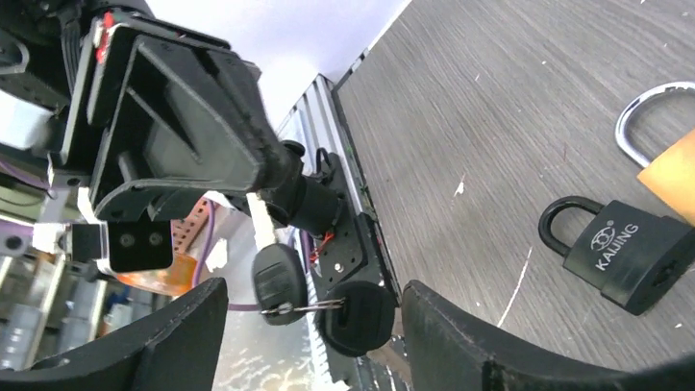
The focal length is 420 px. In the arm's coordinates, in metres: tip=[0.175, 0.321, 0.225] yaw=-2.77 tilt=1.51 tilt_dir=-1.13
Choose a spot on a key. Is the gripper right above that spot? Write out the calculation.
Key: pixel (278, 276)
Where the gripper would land: (311, 285)
Gap right in the image ≈ -0.002 m
Gap up in the image ≈ 0.000 m
Image right, in the arm's axes = (cos(yaw), sin(yaw)) = (cos(-2.77), sin(-2.77)) = (-0.932, -0.363)
Image up, in the arm's axes = (-sin(yaw), cos(yaw)) = (0.363, -0.932)
Move = gap right · image right + gap up · image up = -0.002 · (-0.932, -0.363) + 0.000 · (0.363, -0.932) = (0.002, 0.001) m
Goal = tip + move = (0.175, 0.321) + (0.002, 0.001) = (0.177, 0.322) m
Length of the move = √(0.002² + 0.001²) = 0.002 m
Lined up (within 0.02 m)? 0.002 < 0.02, so yes
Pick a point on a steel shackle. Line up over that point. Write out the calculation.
Steel shackle: pixel (677, 86)
Where the gripper would land: (311, 285)
Gap right in the image ≈ 0.125 m
Gap up in the image ≈ 0.156 m
Image right, in the arm's axes = (cos(yaw), sin(yaw)) = (cos(-2.77), sin(-2.77)) = (-0.932, -0.363)
Image up, in the arm's axes = (-sin(yaw), cos(yaw)) = (0.363, -0.932)
Move = gap right · image right + gap up · image up = 0.125 · (-0.932, -0.363) + 0.156 · (0.363, -0.932) = (-0.060, -0.191) m
Goal = tip + move = (0.175, 0.321) + (-0.060, -0.191) = (0.115, 0.130) m
Length of the move = √((-0.060)² + (-0.191)²) = 0.200 m
Lined up to begin with (within 0.02 m)? 0.200 ≥ 0.02, so no
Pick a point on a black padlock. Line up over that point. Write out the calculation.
Black padlock: pixel (634, 250)
Where the gripper would land: (311, 285)
Gap right in the image ≈ 0.067 m
Gap up in the image ≈ 0.054 m
Image right, in the arm's axes = (cos(yaw), sin(yaw)) = (cos(-2.77), sin(-2.77)) = (-0.932, -0.363)
Image up, in the arm's axes = (-sin(yaw), cos(yaw)) = (0.363, -0.932)
Move = gap right · image right + gap up · image up = 0.067 · (-0.932, -0.363) + 0.054 · (0.363, -0.932) = (-0.043, -0.075) m
Goal = tip + move = (0.175, 0.321) + (-0.043, -0.075) = (0.132, 0.246) m
Length of the move = √((-0.043)² + (-0.075)²) = 0.086 m
Lined up to begin with (within 0.02 m)? 0.086 ≥ 0.02, so no
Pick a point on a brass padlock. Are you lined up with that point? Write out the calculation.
Brass padlock: pixel (688, 175)
Where the gripper would land: (311, 285)
Gap right in the image ≈ 0.105 m
Gap up in the image ≈ 0.090 m
Image right, in the arm's axes = (cos(yaw), sin(yaw)) = (cos(-2.77), sin(-2.77)) = (-0.932, -0.363)
Image up, in the arm's axes = (-sin(yaw), cos(yaw)) = (0.363, -0.932)
Move = gap right · image right + gap up · image up = 0.105 · (-0.932, -0.363) + 0.090 · (0.363, -0.932) = (-0.065, -0.122) m
Goal = tip + move = (0.175, 0.321) + (-0.065, -0.122) = (0.110, 0.199) m
Length of the move = √((-0.065)² + (-0.122)²) = 0.138 m
Lined up (within 0.02 m)? 0.138 ≥ 0.02, so no
